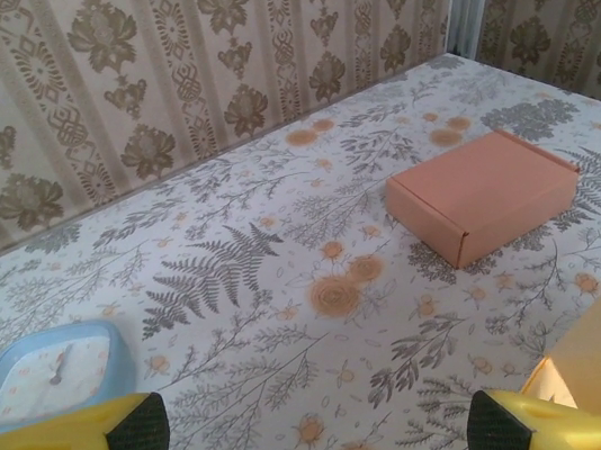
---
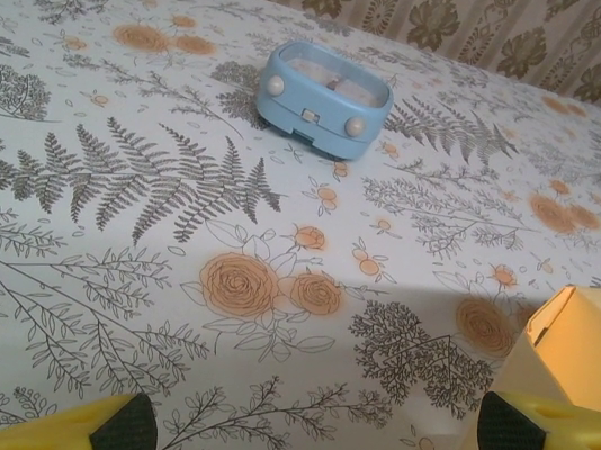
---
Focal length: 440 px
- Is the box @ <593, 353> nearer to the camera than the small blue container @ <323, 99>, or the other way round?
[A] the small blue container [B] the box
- [B]
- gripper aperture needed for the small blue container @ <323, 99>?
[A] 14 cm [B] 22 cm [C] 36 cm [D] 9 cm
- [D]
